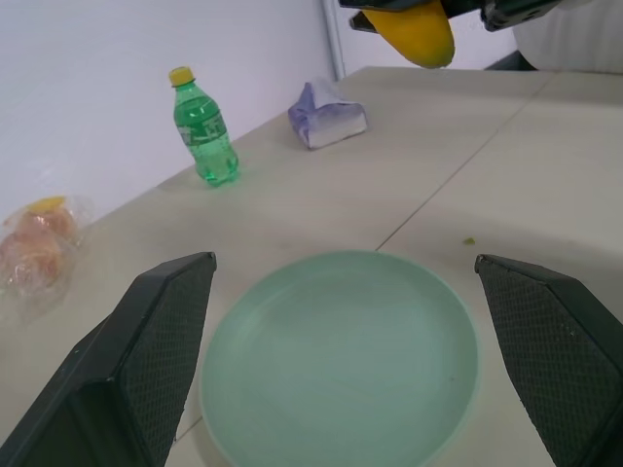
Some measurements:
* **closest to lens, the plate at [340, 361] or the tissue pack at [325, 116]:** plate
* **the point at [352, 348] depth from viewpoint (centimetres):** 28.7
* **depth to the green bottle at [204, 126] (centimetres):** 51.0
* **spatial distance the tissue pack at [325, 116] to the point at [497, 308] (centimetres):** 50.5
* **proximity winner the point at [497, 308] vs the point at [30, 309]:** point at [497, 308]
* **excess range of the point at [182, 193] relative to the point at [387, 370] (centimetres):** 31.3
